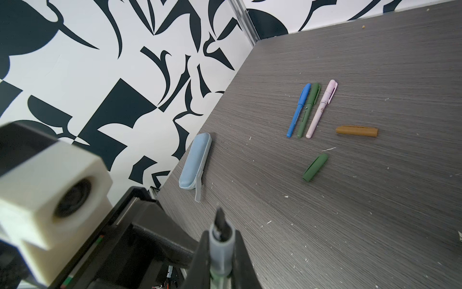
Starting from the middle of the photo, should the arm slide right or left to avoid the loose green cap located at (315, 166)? left
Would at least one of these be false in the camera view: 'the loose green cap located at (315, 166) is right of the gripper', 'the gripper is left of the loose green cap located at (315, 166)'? no
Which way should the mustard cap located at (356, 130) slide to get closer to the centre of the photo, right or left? left
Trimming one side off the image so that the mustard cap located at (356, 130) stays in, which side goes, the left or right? left
